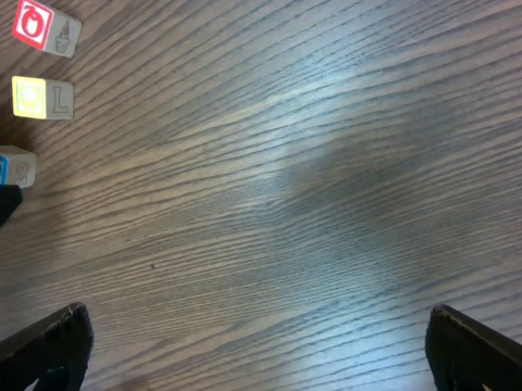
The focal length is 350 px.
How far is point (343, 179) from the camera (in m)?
0.26
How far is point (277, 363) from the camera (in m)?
0.30
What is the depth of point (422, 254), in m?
0.26
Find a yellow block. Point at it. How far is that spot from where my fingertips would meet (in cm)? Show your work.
Where the fingertips would meet: at (256, 323), depth ≈ 9.5 cm
Yellow block: at (28, 86), depth ≈ 26.4 cm
Ahead = object depth - fingertip depth = 26.4 - 9.5 = 16.9 cm
Right of the fingertips ≈ -17.2 cm
Down from the fingertips ≈ -11.6 cm
Straight-line distance = √(ahead² + right² + down²) = √(16.9² + (-17.2)² + (-11.6)²) = 26.8 cm
